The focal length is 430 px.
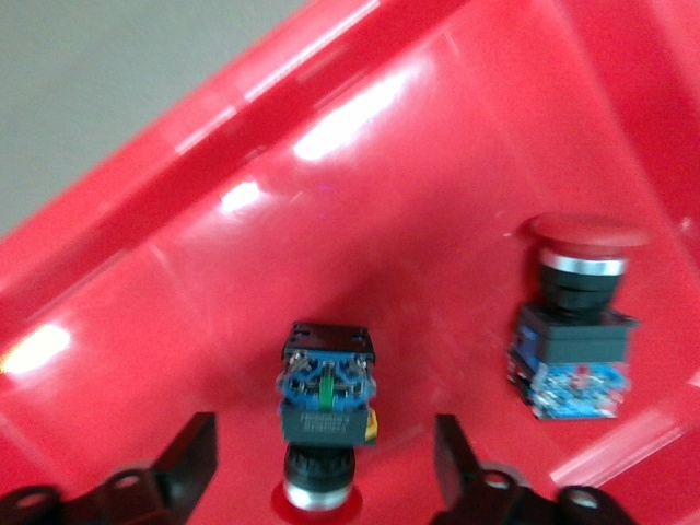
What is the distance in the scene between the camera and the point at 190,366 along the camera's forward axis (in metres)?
0.182

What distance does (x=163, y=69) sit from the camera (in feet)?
0.521

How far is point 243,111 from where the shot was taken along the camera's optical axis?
139mm

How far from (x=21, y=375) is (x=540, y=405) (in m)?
0.216

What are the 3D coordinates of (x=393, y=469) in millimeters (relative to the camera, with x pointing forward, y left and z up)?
(197, -19, -95)

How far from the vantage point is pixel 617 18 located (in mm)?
148

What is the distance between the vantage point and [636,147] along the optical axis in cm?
17.0

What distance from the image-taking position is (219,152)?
6.04 inches

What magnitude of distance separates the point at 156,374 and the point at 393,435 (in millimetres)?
108

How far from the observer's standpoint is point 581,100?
167 mm

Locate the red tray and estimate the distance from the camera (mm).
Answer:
(438, 164), 170 mm

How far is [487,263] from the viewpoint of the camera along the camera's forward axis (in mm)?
179

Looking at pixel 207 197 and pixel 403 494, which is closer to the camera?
pixel 207 197

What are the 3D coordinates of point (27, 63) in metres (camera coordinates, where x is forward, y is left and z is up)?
(0.156, 0.120, 0.075)

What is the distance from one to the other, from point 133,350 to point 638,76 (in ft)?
0.742

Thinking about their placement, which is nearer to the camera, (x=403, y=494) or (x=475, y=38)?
(x=475, y=38)

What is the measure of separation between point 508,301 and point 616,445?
93mm

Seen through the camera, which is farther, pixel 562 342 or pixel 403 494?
pixel 403 494
